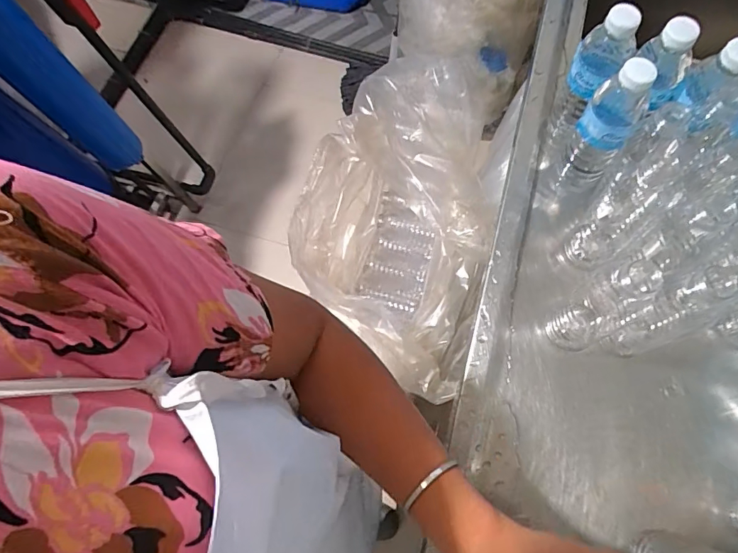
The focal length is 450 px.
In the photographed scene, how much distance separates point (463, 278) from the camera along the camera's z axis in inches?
32.37

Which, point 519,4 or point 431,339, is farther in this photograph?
point 519,4

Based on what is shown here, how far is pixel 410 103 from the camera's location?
0.905 meters

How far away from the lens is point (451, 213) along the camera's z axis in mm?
867

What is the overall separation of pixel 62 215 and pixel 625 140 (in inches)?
19.01

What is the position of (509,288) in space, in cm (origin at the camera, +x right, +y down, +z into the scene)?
(16.6, 1.4, 51.7)

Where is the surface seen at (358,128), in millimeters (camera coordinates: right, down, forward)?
(-17, -292, 899)

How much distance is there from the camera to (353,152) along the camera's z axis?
0.965m

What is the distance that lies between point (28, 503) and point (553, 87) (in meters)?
0.687

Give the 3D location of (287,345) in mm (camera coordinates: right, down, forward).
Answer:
(-63, 55, 366)

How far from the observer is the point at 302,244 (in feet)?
3.118

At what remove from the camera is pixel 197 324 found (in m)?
0.253

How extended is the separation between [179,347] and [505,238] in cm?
40.7

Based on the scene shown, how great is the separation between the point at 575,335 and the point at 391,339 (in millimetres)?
347

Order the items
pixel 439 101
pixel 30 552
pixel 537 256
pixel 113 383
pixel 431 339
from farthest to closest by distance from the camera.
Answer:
pixel 439 101 → pixel 431 339 → pixel 537 256 → pixel 113 383 → pixel 30 552

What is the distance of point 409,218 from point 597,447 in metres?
0.698

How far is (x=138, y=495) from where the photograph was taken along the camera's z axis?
19.2 centimetres

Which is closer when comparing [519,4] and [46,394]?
[46,394]

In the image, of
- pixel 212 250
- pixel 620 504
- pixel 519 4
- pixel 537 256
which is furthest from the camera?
pixel 519 4

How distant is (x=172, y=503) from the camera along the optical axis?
0.203 m

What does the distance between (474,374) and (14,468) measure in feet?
1.311

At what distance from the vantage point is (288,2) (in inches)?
83.24

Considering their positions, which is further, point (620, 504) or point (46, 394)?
point (620, 504)
